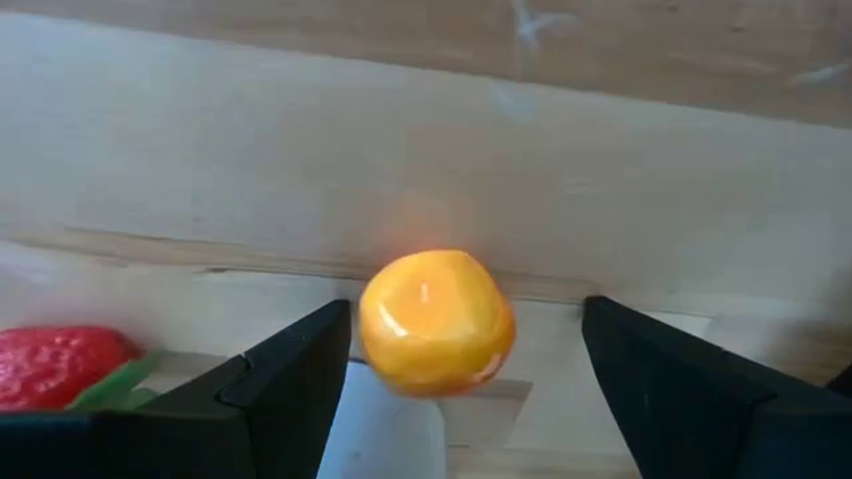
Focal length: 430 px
I'm wondering whether the orange fruit is less wide than 2 cm.

nope

What's nearer the camera in this picture, the strawberry or the orange fruit?

orange fruit

